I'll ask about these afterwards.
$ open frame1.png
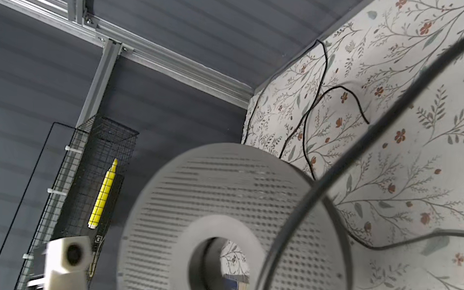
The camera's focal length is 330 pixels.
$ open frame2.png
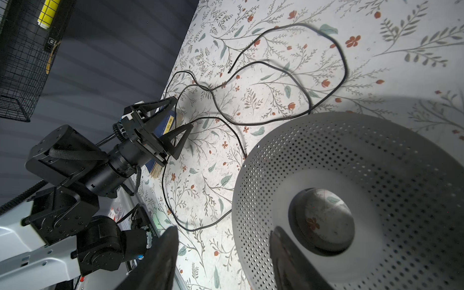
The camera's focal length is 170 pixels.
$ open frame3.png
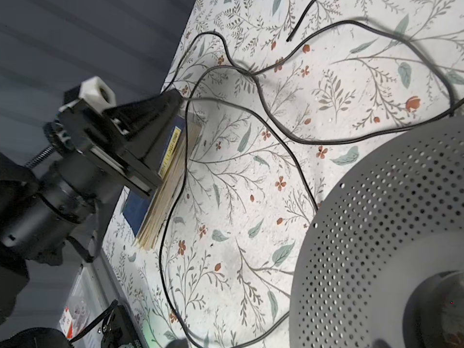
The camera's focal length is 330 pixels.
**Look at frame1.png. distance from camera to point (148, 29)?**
32.0in

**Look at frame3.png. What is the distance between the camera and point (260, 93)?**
15.3in

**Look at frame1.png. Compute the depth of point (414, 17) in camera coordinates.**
16.6in

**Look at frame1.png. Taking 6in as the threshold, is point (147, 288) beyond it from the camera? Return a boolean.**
True

